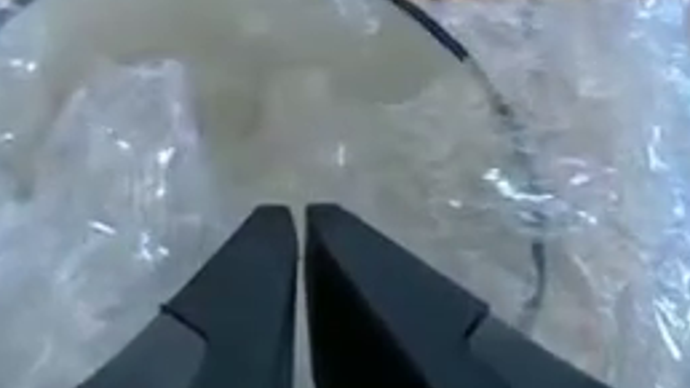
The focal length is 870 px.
At what distance from the camera does pixel (62, 1) appear? Tell me briefly.
Maybe 0.130 m.

For this image, determine the depth of pixel (68, 62). Tell me briefly.
Around 0.133 m.

Find the distance between pixel (62, 1) and pixel (271, 17). Tell me briefly.
My estimate is 0.034 m.

How far from the camera would you say pixel (667, 354) is? Tell me briefly.
0.250 m, roughly.

